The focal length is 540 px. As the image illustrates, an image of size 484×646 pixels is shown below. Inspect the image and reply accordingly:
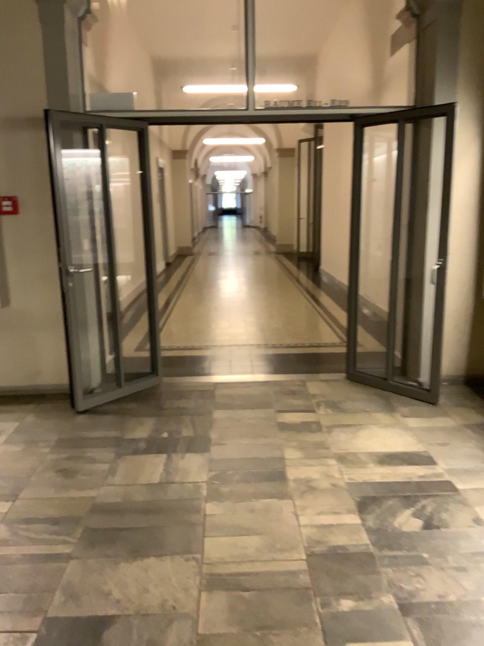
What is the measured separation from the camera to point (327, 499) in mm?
2754

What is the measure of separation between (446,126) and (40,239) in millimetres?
3178

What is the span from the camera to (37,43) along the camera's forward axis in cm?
389

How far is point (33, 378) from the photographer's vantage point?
4.36m

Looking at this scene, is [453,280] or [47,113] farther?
[453,280]

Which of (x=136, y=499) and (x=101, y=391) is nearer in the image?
(x=136, y=499)

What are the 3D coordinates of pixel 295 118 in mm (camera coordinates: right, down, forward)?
(425, -1552, 4266)

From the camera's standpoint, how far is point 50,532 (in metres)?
2.53

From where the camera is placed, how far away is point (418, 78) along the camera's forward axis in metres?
4.06

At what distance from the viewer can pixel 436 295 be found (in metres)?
4.26

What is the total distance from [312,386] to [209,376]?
88cm

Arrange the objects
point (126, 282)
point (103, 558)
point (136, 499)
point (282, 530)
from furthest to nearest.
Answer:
point (126, 282)
point (136, 499)
point (282, 530)
point (103, 558)

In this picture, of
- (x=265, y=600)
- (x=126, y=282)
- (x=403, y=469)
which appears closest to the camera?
(x=265, y=600)

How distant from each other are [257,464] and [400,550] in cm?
99

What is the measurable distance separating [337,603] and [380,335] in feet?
10.1

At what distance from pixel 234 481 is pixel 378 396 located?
166 centimetres

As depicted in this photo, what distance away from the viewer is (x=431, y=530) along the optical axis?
251cm

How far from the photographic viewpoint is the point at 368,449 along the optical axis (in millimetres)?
3293

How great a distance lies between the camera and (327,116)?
4.24 m

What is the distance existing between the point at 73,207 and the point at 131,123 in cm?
77

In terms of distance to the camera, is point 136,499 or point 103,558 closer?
point 103,558

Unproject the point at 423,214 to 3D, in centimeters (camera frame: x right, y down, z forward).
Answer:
(140, -78, 417)

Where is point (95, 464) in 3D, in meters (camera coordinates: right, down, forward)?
(-0.85, 0.86, 3.16)
